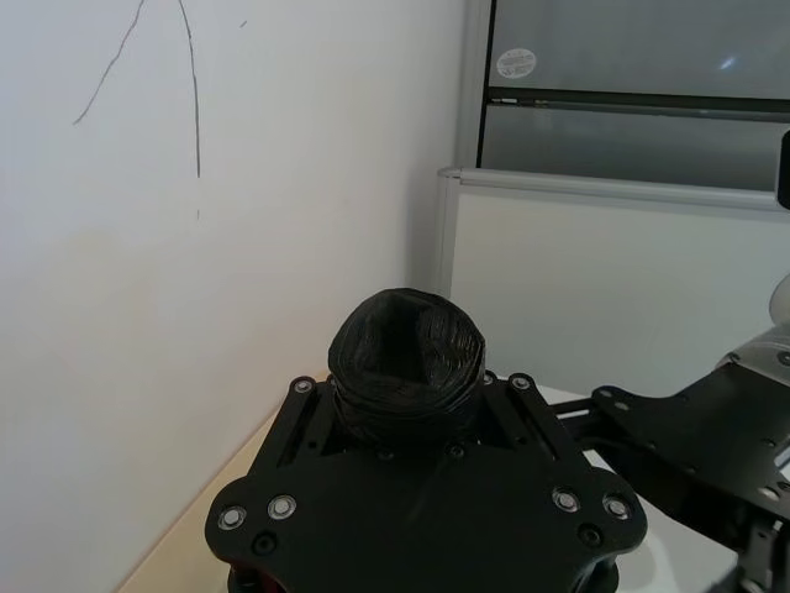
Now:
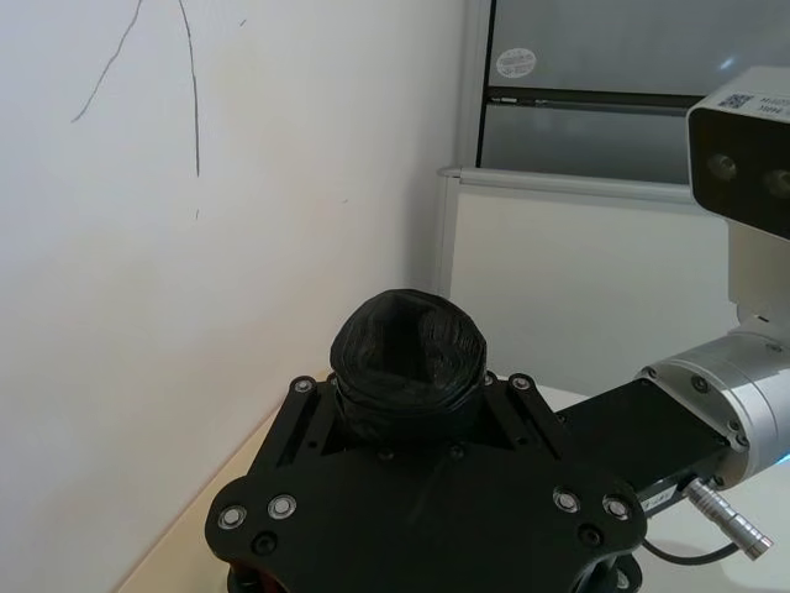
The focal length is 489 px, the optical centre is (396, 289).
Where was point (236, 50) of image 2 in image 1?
[236, 51]
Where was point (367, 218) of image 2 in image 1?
[367, 218]
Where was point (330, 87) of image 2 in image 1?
[330, 88]
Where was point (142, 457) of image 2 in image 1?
[142, 459]
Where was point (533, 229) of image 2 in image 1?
[534, 229]
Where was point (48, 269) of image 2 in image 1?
[49, 272]
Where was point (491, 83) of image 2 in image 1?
[492, 83]
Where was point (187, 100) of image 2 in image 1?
[187, 102]
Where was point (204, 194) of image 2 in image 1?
[204, 196]
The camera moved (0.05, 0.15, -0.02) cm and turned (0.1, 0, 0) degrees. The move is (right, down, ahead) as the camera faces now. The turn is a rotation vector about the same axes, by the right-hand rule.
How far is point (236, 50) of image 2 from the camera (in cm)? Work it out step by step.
In image 1: (236, 51)
Lens distortion: small
Corrected for the turn = (236, 51) rotated by (-0.1, 0, 0) degrees = (236, 52)
Shift in y = 52 - 50 = 2 px, too small to triangulate
Depth by eye ≈ 28.7 cm
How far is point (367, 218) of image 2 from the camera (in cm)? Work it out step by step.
In image 1: (367, 218)
Lens distortion: small
Corrected for the turn = (367, 218) rotated by (-0.1, 0, 0) degrees = (367, 219)
Shift in y = 219 - 218 = 1 px, too small to triangulate
Depth by eye ≈ 55.5 cm
